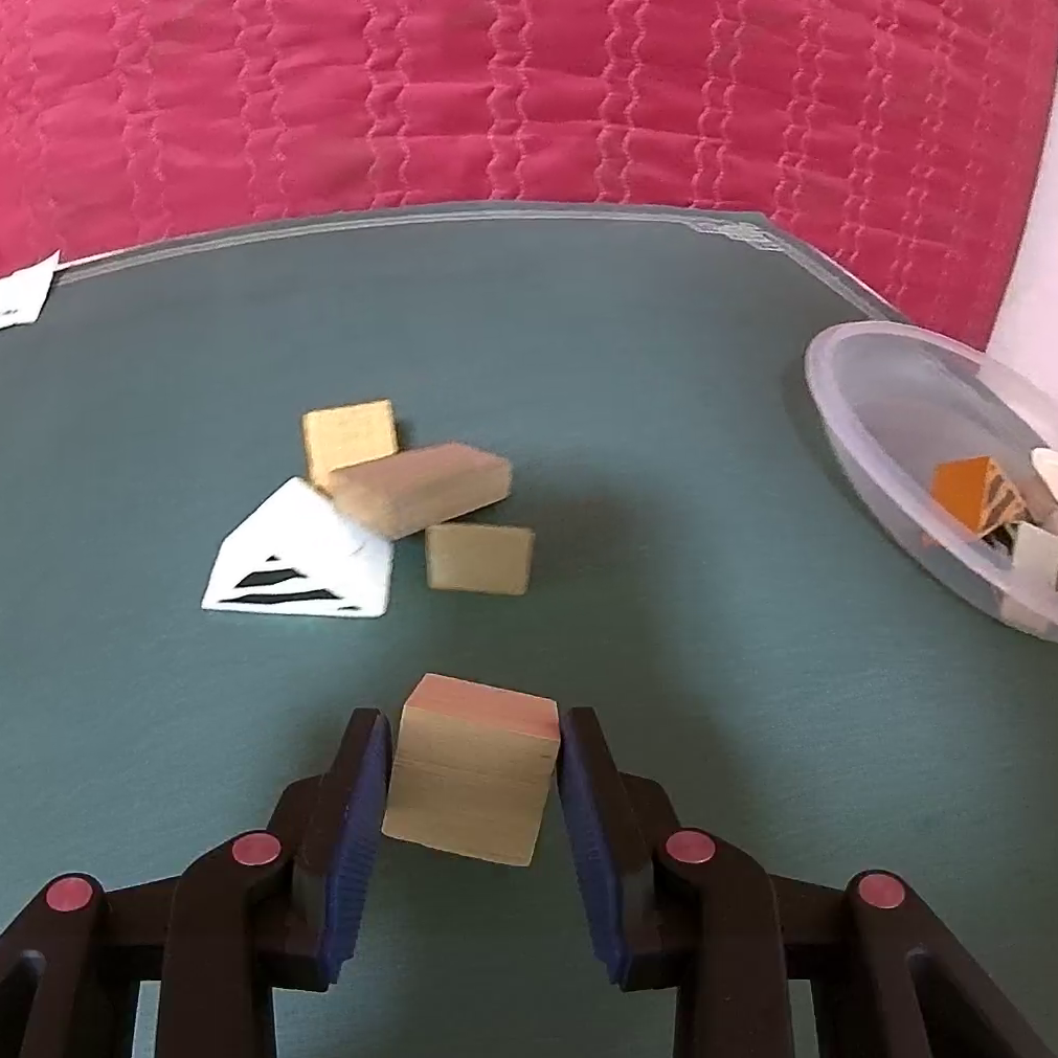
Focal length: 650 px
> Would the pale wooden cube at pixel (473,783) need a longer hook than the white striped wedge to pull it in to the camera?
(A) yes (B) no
B
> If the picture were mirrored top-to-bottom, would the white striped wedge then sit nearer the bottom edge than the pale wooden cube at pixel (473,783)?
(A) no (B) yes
B
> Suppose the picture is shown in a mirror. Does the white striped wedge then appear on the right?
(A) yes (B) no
A
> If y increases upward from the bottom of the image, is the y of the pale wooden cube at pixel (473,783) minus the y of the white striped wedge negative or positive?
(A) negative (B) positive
A
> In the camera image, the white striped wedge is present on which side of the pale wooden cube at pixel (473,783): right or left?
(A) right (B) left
B
